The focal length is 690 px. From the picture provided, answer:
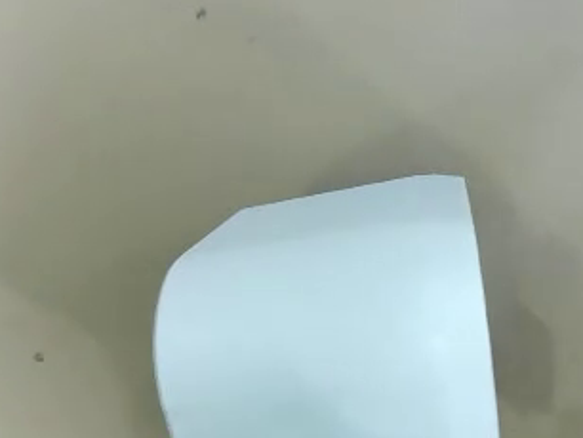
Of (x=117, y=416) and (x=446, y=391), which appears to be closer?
(x=446, y=391)

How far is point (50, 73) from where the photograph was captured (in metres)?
0.176

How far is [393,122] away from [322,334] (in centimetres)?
7.6

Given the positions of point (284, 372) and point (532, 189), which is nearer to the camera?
point (284, 372)

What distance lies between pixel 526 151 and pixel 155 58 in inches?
3.55

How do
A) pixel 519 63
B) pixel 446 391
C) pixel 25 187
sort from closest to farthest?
1. pixel 446 391
2. pixel 519 63
3. pixel 25 187

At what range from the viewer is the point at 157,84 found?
0.167 meters

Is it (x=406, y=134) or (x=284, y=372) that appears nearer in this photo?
(x=284, y=372)

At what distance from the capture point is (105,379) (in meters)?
0.192

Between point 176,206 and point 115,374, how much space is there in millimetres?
55

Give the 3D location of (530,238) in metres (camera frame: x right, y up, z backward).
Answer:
(0.052, -0.004, -0.145)

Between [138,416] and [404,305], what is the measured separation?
0.132 metres

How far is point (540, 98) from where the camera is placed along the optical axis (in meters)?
0.138

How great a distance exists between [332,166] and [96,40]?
0.070 metres

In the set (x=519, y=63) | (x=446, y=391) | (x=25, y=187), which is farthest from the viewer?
(x=25, y=187)

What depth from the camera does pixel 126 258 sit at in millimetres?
180

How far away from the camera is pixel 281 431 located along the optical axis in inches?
3.46

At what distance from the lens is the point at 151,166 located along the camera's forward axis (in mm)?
172

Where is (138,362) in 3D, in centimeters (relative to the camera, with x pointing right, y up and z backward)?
(-4.3, -3.9, -18.6)

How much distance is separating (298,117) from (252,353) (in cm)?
8.0

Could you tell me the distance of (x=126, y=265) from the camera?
18.1 centimetres

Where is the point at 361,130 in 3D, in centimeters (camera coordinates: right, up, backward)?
(1.5, 2.0, -15.2)

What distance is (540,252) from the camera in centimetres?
14.5
